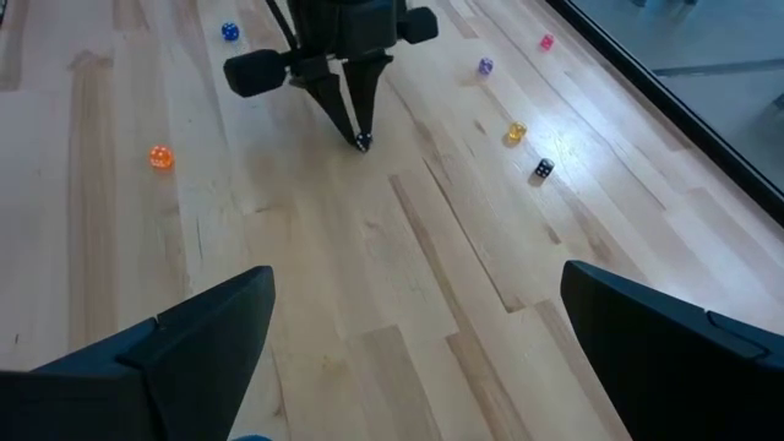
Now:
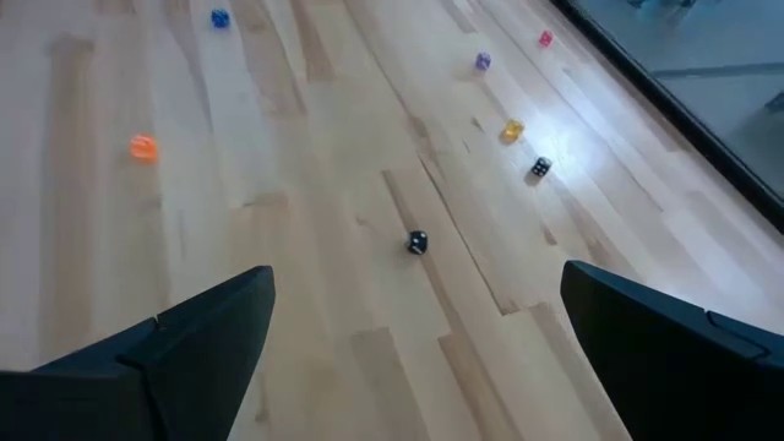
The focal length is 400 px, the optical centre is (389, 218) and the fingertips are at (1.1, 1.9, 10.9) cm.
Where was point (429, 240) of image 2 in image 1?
[436, 242]
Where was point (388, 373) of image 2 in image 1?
[398, 370]
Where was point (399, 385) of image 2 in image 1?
[409, 382]
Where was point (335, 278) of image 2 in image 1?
[345, 280]
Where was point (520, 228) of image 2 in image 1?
[524, 228]
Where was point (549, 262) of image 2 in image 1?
[553, 260]
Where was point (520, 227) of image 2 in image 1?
[524, 227]
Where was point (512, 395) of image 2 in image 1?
[519, 390]
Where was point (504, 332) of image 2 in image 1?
[510, 329]
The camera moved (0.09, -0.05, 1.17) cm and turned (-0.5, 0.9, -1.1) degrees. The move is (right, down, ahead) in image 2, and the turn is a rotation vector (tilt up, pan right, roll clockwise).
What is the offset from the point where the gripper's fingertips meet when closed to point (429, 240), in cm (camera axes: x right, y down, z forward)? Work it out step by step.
Match in image 1: (436, 242)
Lens distortion: small
Corrected for the turn = (436, 242) rotated by (0.5, -0.9, 1.1) degrees = (429, 239)
Shift in y = 239 - 240 = -1 px, too small to triangulate
Depth ≈ 32.9 cm
Right of the camera = (x - centre x) · depth / focal length = (429 - 389) · 32.9 / 400 = 3.3 cm
Down from the camera = (y - centre y) · depth / focal length = (240 - 218) · 32.9 / 400 = 1.8 cm
From the fingertips = (right, down, depth) - fingertips = (3.3, 1.8, 32.9) - (1.1, 1.9, 10.9) = (2.2, -0.1, 22.0) cm
If I closed now, would that point be between the fingertips? no
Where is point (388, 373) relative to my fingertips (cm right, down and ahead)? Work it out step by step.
Match in image 1: (398, 370)
Lens distortion: small
Corrected for the turn = (398, 370) rotated by (0.5, -0.9, 1.1) degrees = (389, 366)
Shift in y = 366 - 373 = -7 px, too small to triangulate
Depth ≈ 26.2 cm
Right of the camera = (x - centre x) · depth / focal length = (388 - 389) · 26.2 / 400 = -0.1 cm
Down from the camera = (y - centre y) · depth / focal length = (373 - 218) · 26.2 / 400 = 10.2 cm
From the fingertips = (right, down, depth) - fingertips = (-0.1, 10.2, 26.2) - (1.1, 1.9, 10.9) = (-1.2, 8.3, 15.3) cm
If I closed now, would that point be between the fingertips? no
